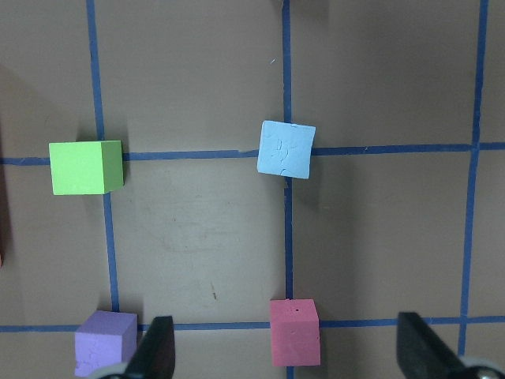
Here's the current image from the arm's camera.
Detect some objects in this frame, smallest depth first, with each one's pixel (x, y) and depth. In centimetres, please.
- light blue cube: [285, 148]; 41.4 cm
- green cube: [87, 167]; 41.7 cm
- pink cube: [294, 324]; 44.9 cm
- purple cube: [106, 339]; 45.4 cm

